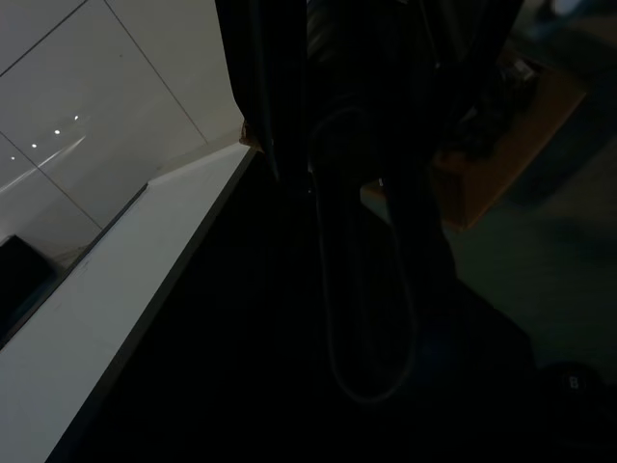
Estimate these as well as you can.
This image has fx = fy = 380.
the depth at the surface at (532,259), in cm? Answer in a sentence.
The surface at (532,259) has a depth from the camera of 84.4 centimeters.

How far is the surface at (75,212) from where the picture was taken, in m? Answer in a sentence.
Relative to the camera, the surface at (75,212) sits at a depth of 1.001 meters.

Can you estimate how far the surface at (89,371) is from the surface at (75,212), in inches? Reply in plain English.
Straight-line distance, the surface at (75,212) to the surface at (89,371): 29.4 inches.

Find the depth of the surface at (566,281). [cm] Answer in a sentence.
The range from the camera to the surface at (566,281) is 85.4 centimeters.

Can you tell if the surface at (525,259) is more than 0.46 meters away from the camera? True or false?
true

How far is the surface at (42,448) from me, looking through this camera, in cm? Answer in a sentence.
The z-distance from the camera to the surface at (42,448) is 33.3 centimeters.

